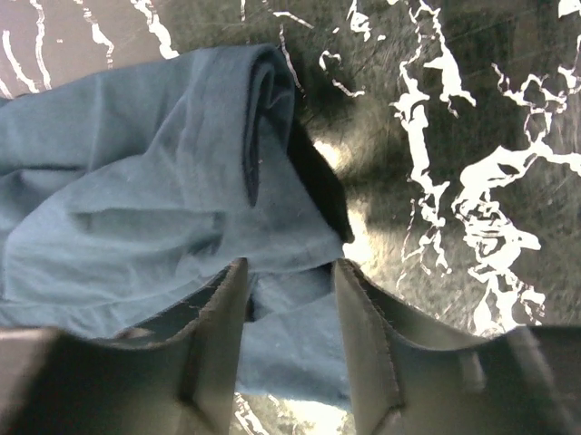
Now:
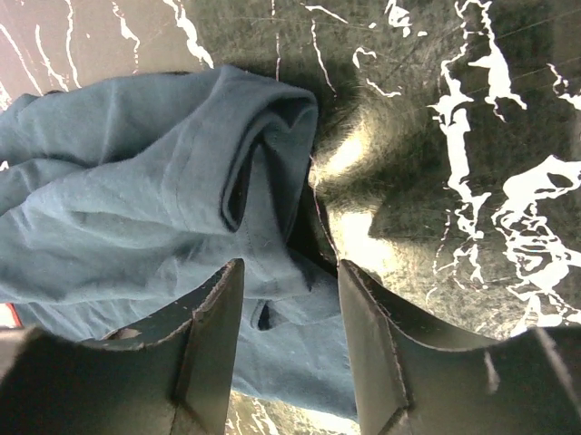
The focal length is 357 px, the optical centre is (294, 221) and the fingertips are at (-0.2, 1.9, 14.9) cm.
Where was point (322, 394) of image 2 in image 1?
[308, 385]
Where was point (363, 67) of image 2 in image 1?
[329, 69]
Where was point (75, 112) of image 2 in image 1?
[54, 111]
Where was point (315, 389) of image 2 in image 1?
[300, 380]
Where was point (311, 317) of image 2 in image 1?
[296, 303]
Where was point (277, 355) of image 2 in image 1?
[262, 349]
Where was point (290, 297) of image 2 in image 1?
[276, 284]
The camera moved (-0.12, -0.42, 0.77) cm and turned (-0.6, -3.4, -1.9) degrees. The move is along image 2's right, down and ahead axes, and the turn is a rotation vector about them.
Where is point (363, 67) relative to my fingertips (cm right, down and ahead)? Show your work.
Same point in image 1: (329, 69)
Lens distortion: small
Corrected for the turn = (329, 69) rotated by (0.6, 3.4, 1.9) degrees = (356, 65)
Disparity in x = 356 − 363 = -7 px, too small to triangulate
Depth by eye ≈ 13.2 cm
Right of the camera = (x − centre x) × depth ÷ focal length = (363 − 294) × 13.2 ÷ 357 = 2.6 cm
Down from the camera = (y − centre y) × depth ÷ focal length = (67 − 221) × 13.2 ÷ 357 = -5.7 cm
Offset = (right, down, depth) − fingertips = (2.6, -5.7, 13.2) − (-0.2, 1.9, 14.9) = (2.8, -7.6, -1.7) cm
Between the fingers? no
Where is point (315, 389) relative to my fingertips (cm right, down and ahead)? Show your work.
Same point in image 1: (300, 380)
Lens distortion: small
Corrected for the turn = (300, 380) rotated by (0.6, 3.4, 1.9) degrees = (316, 376)
Disparity in y = 376 − 389 = -13 px
Pixels from centre = 376 − 221 = 155 px
Depth = (focal length × move down − pixels from centre × move ahead) ÷ disparity = (357 × (-0.42) − 155 × 0.77) ÷ (-13) = (-149.94 − 119.35) ÷ (-13) = -269.29 ÷ (-13) = 20.7 cm
Right of the camera = (x − centre x) × depth ÷ focal length = (315 − 294) × 20.7 ÷ 357 = 1.2 cm
Down from the camera = (y − centre y) × depth ÷ focal length = (389 − 221) × 20.7 ÷ 357 = 9.7 cm
Offset = (right, down, depth) − fingertips = (1.2, 9.7, 20.7) − (-0.2, 1.9, 14.9) = (1.4, 7.8, 5.8) cm
Between the fingers? no
